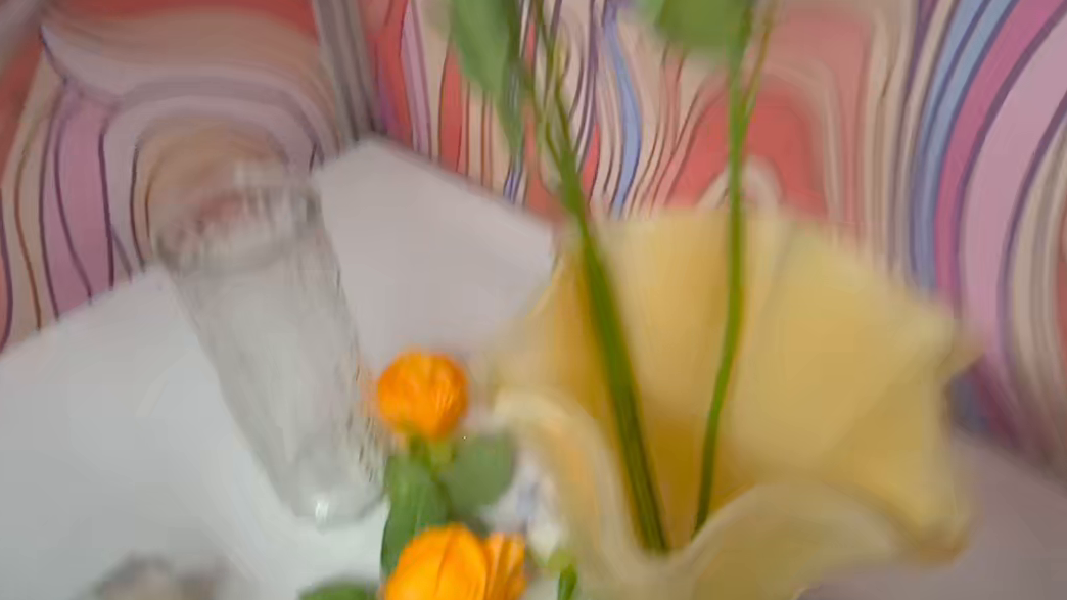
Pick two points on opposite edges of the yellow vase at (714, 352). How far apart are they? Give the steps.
Physical span ~ 12.4 cm
Opposite edges: (645, 217), (829, 573)
Apparent span = sqrt((829 - 645)**2 + (573 - 217)**2) = 401 px
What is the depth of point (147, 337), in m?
0.56
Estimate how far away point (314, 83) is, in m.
0.73
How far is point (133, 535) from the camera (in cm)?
44.3
